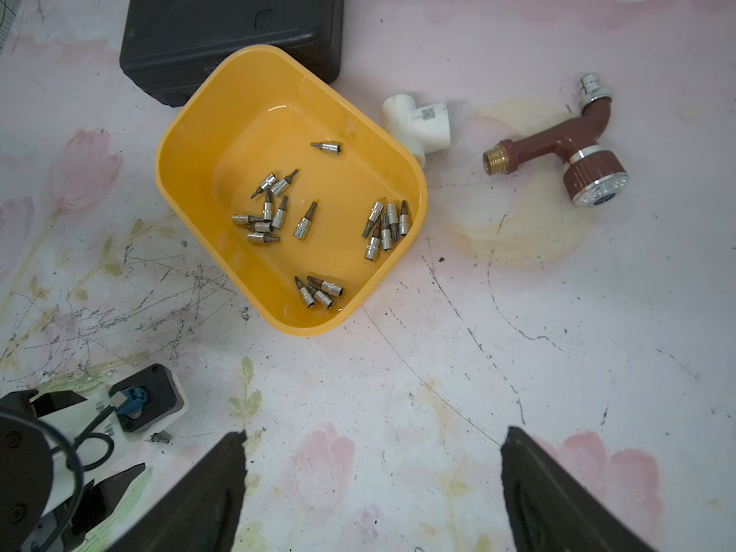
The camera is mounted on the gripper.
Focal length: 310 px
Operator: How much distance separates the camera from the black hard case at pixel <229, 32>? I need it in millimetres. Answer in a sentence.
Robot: The z-distance from the camera to the black hard case at pixel <229, 32> is 293 millimeters.
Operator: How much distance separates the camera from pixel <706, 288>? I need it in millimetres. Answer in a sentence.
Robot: The z-distance from the camera to pixel <706, 288> is 234 millimeters.
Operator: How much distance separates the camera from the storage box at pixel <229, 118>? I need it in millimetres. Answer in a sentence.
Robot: The z-distance from the camera to the storage box at pixel <229, 118> is 320 millimeters.
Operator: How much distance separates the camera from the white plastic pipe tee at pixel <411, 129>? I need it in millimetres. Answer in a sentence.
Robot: The z-distance from the camera to the white plastic pipe tee at pixel <411, 129> is 268 millimeters.
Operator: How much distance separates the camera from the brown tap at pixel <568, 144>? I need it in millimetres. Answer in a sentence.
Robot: The z-distance from the camera to the brown tap at pixel <568, 144> is 249 millimeters.
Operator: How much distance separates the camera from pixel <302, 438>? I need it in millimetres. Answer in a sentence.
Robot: The z-distance from the camera to pixel <302, 438> is 286 millimeters.
